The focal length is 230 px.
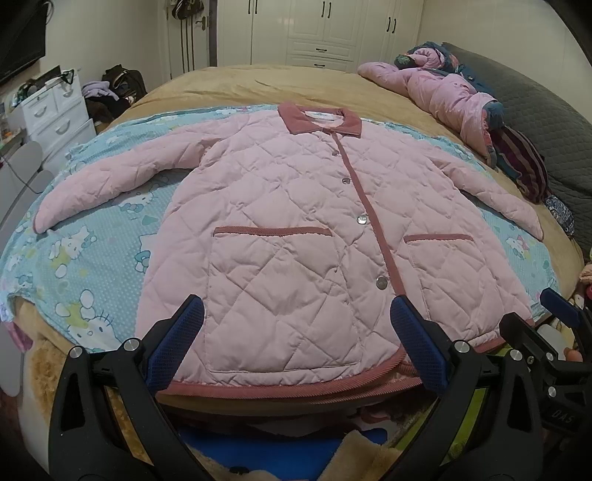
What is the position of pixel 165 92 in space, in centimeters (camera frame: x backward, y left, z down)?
(-80.8, 62.9, -69.1)

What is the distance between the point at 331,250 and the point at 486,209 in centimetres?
47.6

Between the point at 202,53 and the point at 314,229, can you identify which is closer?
the point at 314,229

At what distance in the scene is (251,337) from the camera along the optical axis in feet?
0.630

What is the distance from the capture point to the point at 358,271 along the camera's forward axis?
0.822 feet

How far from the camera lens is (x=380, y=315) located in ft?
0.720

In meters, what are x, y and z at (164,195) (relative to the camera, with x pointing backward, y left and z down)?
(-0.348, 0.232, -0.070)

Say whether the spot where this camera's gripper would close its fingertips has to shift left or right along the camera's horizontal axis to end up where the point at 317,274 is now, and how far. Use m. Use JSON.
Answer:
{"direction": "right", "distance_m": 0.023}

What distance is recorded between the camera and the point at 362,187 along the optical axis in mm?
367

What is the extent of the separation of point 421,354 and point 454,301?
203mm

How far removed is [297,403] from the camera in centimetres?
17.6

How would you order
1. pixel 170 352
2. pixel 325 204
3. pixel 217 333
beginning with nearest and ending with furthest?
1. pixel 170 352
2. pixel 217 333
3. pixel 325 204

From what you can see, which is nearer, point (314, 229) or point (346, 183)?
point (314, 229)

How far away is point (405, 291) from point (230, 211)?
24.1 cm

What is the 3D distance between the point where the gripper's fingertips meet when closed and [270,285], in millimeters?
100

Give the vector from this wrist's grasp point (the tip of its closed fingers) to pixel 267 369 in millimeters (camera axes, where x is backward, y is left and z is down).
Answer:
(-50, 26, 87)

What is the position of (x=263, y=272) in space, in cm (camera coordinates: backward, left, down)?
(-23.4, 3.3, 3.9)

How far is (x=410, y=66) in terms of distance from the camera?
1123mm

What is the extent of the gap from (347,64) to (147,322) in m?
2.989

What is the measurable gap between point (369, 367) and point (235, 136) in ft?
1.534

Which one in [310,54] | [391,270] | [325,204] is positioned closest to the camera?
[391,270]

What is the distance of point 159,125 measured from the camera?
537 mm

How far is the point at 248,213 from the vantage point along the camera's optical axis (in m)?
0.294

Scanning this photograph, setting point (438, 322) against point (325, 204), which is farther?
point (325, 204)

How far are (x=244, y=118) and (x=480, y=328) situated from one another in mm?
625

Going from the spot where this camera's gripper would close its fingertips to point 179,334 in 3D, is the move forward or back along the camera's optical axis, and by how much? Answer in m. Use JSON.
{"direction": "back", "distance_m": 0.050}

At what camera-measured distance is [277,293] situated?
22.1 cm
